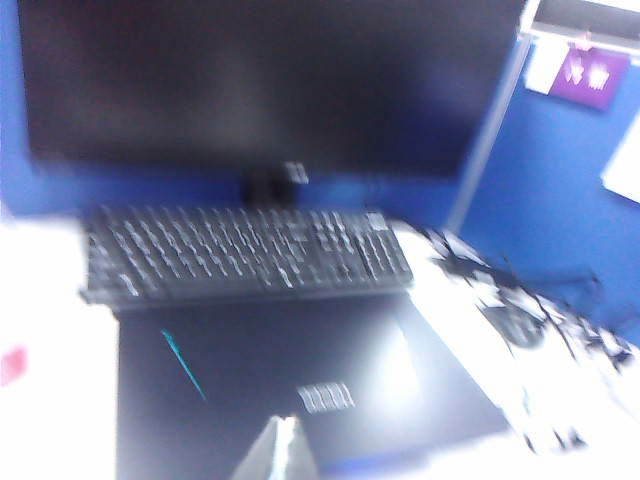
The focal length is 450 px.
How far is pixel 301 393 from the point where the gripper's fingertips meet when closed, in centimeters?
34.4

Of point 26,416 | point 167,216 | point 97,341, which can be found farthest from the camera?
point 167,216

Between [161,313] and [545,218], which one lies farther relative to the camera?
[545,218]

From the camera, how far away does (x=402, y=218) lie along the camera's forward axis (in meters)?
0.982

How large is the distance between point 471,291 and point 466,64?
340 mm

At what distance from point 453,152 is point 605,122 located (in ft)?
0.878

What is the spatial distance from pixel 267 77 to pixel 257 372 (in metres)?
0.330

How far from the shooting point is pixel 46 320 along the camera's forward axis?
463 mm

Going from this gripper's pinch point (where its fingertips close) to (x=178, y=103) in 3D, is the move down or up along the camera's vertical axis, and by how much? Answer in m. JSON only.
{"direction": "up", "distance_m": 0.191}

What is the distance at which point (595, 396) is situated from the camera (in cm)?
58.8

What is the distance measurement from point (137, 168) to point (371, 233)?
35.4 cm

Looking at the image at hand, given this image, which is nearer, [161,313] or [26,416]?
[26,416]

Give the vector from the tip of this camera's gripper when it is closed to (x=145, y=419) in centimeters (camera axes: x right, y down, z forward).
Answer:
(-13.7, 10.4, 26.9)

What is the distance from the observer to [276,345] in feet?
1.550

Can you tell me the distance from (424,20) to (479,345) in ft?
1.385

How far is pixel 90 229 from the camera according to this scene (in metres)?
0.553

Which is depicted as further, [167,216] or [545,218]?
[545,218]

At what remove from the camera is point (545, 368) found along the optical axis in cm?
58.6

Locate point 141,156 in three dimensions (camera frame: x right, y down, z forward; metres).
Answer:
(-0.213, -0.097, 0.519)

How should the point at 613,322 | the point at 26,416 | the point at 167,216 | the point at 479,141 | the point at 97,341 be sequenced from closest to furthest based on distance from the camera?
1. the point at 26,416
2. the point at 97,341
3. the point at 167,216
4. the point at 613,322
5. the point at 479,141

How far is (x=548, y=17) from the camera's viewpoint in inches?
32.65

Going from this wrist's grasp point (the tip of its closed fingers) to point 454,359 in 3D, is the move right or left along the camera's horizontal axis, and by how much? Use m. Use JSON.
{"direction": "right", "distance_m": 0.153}

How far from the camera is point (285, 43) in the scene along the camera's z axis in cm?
51.7

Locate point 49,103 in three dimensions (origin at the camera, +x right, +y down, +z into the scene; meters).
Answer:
(-0.277, -0.137, 0.453)

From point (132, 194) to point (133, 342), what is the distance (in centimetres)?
30.8

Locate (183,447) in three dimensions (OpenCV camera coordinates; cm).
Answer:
(-11.1, 15.8, 34.9)

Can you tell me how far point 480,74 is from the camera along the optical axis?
661 mm
